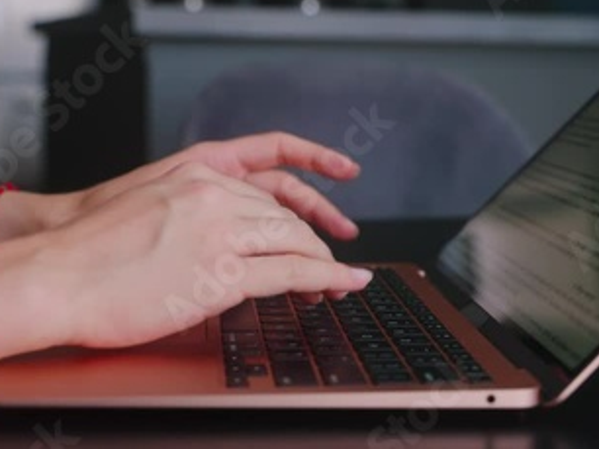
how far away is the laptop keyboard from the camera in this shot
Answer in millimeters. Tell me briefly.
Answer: Approximately 748 mm.
